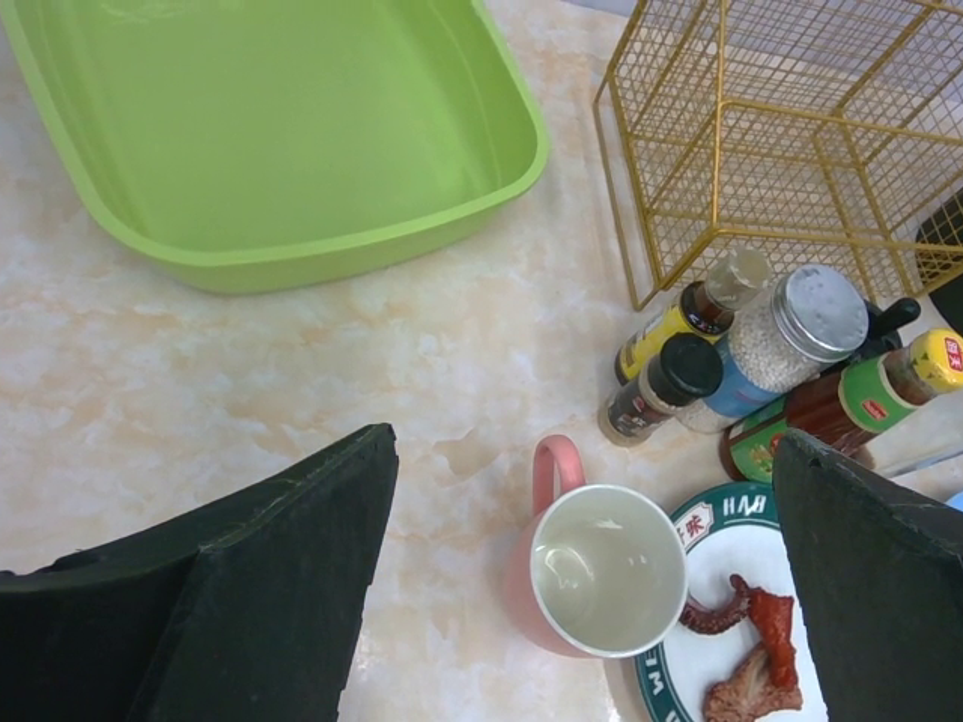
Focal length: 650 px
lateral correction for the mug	right
